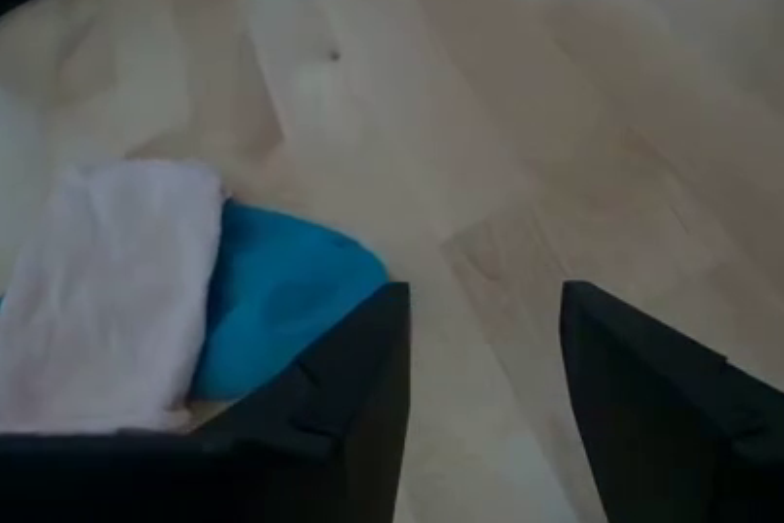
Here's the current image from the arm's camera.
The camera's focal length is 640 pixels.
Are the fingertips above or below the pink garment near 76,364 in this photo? above
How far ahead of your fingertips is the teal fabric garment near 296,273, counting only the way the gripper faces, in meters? 0.121 meters
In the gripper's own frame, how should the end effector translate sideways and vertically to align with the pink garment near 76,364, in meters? left by 0.142 meters; down by 0.087 meters
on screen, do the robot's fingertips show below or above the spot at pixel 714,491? above
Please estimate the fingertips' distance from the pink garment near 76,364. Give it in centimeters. 19.7 centimeters
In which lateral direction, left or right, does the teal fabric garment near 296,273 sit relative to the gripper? left
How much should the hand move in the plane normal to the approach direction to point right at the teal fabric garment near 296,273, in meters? left by 0.059 meters; down by 0.056 meters
